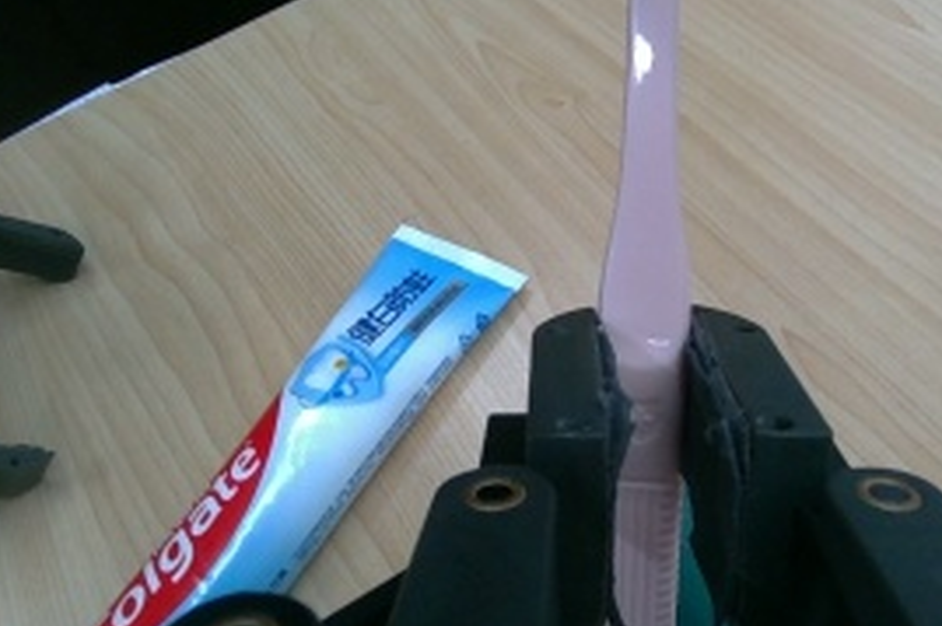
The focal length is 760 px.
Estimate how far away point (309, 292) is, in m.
0.310
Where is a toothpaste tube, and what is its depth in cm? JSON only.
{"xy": [432, 295], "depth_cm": 28.7}
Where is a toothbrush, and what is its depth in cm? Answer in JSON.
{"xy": [646, 278], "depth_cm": 9.6}
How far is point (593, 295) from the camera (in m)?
0.297
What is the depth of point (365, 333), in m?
0.269
